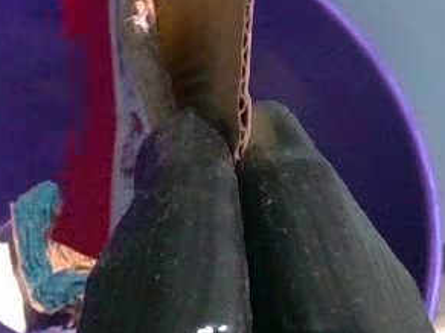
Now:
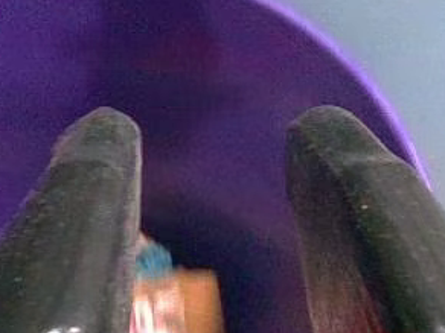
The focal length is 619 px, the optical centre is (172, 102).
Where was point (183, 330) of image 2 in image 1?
hidden
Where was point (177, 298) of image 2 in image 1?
hidden
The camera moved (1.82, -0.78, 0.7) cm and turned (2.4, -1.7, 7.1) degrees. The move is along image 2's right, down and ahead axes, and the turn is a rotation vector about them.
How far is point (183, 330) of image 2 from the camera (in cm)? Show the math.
In image 1: hidden, so can't triangulate
Estimated depth ≈ 43.9 cm
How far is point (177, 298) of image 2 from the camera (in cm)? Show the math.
In image 1: hidden, so can't triangulate
Estimated depth ≈ 44.6 cm
